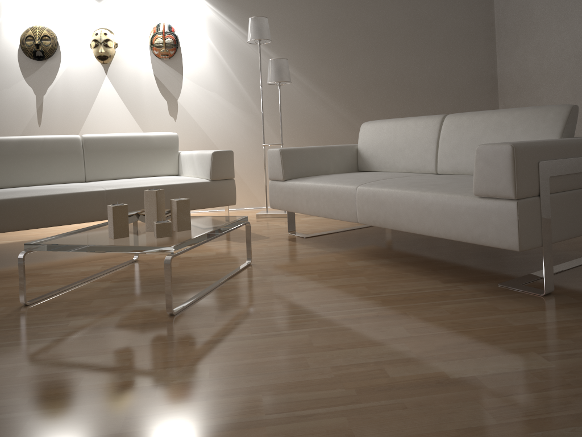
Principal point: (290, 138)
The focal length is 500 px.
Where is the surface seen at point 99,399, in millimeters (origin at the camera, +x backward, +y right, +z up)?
(-1240, -477, -650)

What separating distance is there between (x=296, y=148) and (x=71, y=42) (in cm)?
256

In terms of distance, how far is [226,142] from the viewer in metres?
4.66

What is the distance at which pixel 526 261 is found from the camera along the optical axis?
2.37 metres

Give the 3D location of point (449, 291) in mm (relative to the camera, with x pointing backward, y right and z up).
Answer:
(-1966, 628, -603)

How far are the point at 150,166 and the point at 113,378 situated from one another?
8.40 ft

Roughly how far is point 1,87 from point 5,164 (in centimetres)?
143

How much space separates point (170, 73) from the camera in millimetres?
4601

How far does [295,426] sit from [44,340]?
100 cm

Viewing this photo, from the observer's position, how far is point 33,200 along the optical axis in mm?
2825

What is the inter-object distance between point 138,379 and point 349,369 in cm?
57

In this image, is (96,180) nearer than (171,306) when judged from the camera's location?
No

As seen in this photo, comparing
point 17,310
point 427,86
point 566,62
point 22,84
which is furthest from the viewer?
point 427,86

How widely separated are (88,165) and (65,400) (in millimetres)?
2534

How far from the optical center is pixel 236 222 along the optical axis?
2401mm

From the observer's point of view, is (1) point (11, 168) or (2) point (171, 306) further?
(1) point (11, 168)

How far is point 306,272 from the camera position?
235cm

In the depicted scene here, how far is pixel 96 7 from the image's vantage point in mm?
4516

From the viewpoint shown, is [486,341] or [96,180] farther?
[96,180]

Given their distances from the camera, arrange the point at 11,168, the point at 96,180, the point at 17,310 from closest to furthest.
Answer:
the point at 17,310 → the point at 11,168 → the point at 96,180

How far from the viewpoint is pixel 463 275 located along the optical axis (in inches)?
86.1

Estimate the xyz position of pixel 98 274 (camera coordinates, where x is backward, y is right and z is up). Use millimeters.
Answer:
(-2446, -948, -667)

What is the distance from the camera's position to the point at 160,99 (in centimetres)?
459
